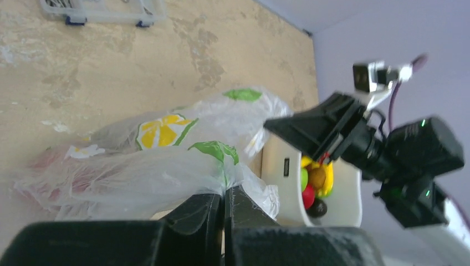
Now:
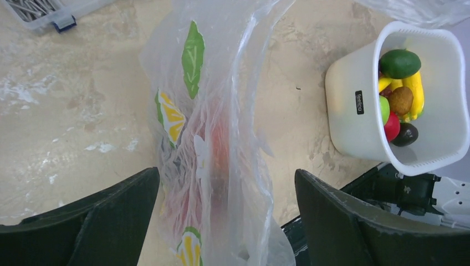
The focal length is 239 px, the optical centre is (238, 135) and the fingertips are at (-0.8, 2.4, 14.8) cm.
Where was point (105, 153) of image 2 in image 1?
[58, 132]
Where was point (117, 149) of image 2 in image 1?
[71, 133]
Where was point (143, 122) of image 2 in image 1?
[109, 120]
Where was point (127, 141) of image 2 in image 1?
[84, 129]
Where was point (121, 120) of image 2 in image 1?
[86, 110]
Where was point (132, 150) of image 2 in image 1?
[85, 139]
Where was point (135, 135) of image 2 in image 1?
[94, 127]
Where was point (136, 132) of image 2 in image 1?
[95, 125]
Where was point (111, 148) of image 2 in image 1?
[65, 130]
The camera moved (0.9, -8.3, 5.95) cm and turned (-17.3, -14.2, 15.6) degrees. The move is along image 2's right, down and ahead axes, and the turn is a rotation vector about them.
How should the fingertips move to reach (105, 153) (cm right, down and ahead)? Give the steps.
In image 1: (58, 132)
Lens distortion: small
Without the rotation = (58, 132) rotated by (17.3, 14.2, -15.6) degrees = (131, 100)
Disparity in y = 100 - 153 = -53 px
Pixels from centre = 100 - 135 = -35 px
Depth = (focal length * move down - pixels from centre * move ahead) / disparity = (239 * (-8.3) - (-35) * 5.95) / (-53) = (-1983.7 - (-208.25)) / (-53) = -1775.45 / (-53) = 33.5 cm
Right of the camera ≈ -19.0 cm
Down from the camera ≈ 2.6 cm
From the fingertips = (right, down, depth) - fingertips = (-19.0, 2.6, 33.5) - (-0.8, 2.4, 14.8) = (-18.2, 0.2, 18.7) cm
Between the fingers? no
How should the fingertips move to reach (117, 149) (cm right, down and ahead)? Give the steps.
In image 1: (71, 133)
Lens distortion: small
Without the rotation = (71, 133) rotated by (17.3, 14.2, -15.6) degrees = (140, 98)
Disparity in y = 98 - 149 = -51 px
Pixels from centre = 98 - 135 = -37 px
Depth = (focal length * move down - pixels from centre * move ahead) / disparity = (239 * (-8.3) - (-37) * 5.95) / (-51) = (-1983.7 - (-220.15)) / (-51) = -1763.55 / (-51) = 34.6 cm
Right of the camera ≈ -17.8 cm
Down from the camera ≈ 2.1 cm
From the fingertips = (right, down, depth) - fingertips = (-17.8, 2.1, 34.6) - (-0.8, 2.4, 14.8) = (-17.0, -0.3, 19.8) cm
Between the fingers? no
